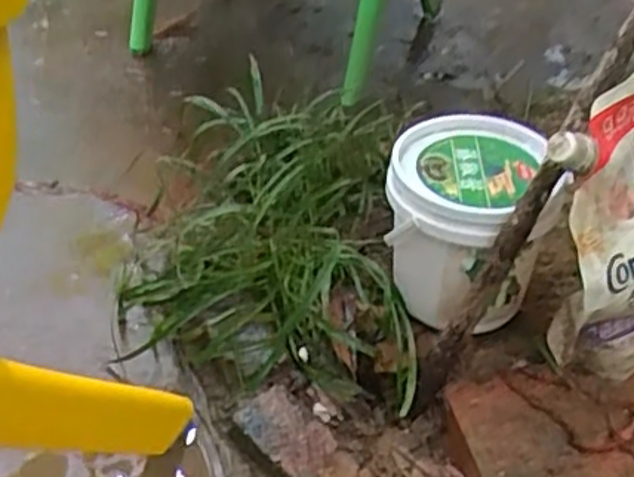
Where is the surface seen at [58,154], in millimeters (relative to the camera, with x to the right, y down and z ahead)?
(-262, -85, 835)

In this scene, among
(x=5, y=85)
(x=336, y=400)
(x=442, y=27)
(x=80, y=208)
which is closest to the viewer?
(x=5, y=85)

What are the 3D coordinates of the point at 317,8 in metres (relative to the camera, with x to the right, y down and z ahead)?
(0.001, -0.299, 1.069)

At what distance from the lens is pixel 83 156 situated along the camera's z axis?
84.7 cm

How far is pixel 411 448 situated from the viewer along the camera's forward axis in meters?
0.604

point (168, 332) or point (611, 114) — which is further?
point (168, 332)

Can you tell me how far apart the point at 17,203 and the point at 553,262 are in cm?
50.0

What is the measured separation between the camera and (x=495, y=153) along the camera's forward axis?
629 mm

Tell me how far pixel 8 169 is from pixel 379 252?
357 mm

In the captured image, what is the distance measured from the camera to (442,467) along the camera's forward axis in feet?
1.947

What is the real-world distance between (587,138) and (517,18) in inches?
26.87

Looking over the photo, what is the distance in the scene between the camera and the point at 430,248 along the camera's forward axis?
595 mm

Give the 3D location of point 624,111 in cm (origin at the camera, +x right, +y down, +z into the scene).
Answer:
(18.6, -7.7, 50.2)

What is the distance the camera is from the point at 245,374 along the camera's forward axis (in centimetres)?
62.8

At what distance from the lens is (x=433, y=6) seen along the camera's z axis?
3.415ft

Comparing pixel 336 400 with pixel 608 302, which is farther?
pixel 336 400

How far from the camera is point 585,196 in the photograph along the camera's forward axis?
495 mm

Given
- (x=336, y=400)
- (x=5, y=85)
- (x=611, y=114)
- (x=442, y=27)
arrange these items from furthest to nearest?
(x=442, y=27)
(x=336, y=400)
(x=611, y=114)
(x=5, y=85)

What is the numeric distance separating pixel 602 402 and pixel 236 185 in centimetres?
34.4

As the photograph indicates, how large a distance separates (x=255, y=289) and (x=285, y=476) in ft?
0.496

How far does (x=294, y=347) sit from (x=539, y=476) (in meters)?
0.198

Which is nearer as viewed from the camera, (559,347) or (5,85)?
(5,85)

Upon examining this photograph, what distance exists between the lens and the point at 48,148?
0.838 m
